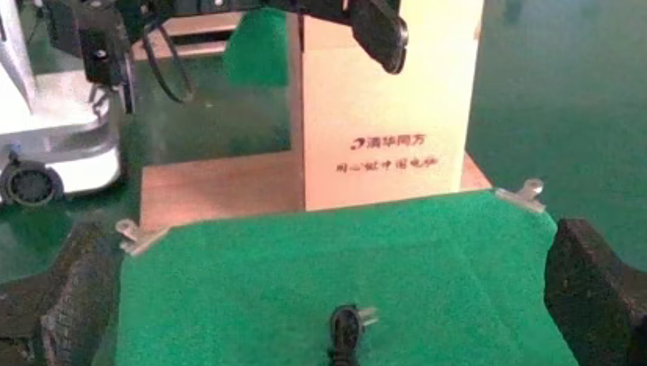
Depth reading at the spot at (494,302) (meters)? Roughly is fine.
~0.80 m
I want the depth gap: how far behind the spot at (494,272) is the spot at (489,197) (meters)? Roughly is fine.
~0.14 m
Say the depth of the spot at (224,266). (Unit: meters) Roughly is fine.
~0.86 m
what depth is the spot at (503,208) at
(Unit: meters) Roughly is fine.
~0.96 m
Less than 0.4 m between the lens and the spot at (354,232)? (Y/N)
N
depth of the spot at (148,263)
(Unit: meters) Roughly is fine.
~0.87 m
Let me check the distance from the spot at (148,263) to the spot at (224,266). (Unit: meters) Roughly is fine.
~0.10 m
